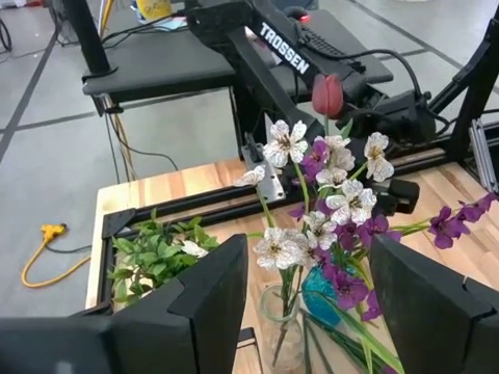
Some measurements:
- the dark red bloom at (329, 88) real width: 0.044 m
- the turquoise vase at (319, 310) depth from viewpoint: 0.496 m
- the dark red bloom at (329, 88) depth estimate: 0.472 m
